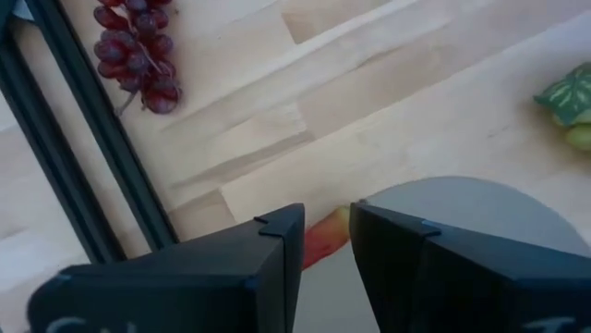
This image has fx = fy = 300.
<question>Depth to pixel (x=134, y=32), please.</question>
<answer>Approx. 25.6 centimeters.</answer>
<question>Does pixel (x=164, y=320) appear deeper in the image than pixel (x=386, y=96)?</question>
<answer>Nope.</answer>
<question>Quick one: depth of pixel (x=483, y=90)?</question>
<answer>Approx. 30.6 centimeters.</answer>
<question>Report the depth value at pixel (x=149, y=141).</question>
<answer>Approx. 29.6 centimeters.</answer>
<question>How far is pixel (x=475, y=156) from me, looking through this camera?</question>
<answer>Approx. 30.6 centimeters.</answer>
